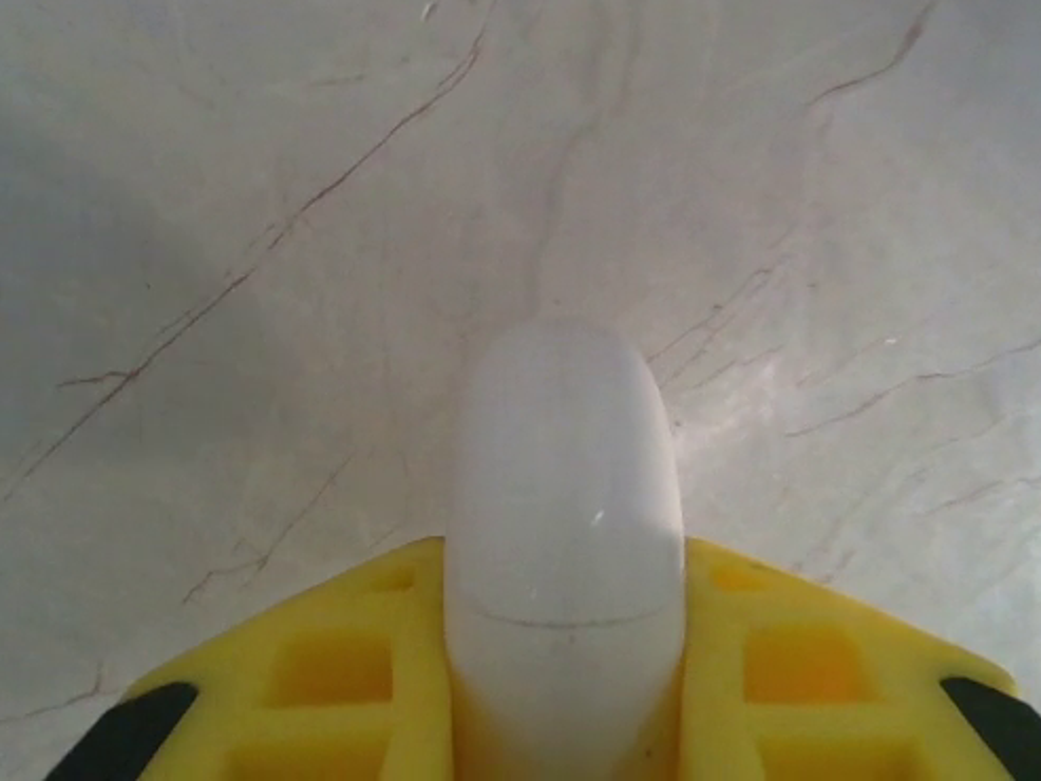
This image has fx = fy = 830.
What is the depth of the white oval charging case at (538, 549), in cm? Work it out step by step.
True span ~ 1.9 cm
Endpoints: (446, 549), (685, 549)
Span in pixels = 685 - 446 = 239 px
Depth = focal length * true span / span in pixels = 830 * 1.9 / 239 = 6.6 cm
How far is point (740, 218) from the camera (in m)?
0.126
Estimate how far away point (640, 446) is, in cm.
7.1
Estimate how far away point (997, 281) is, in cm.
14.4
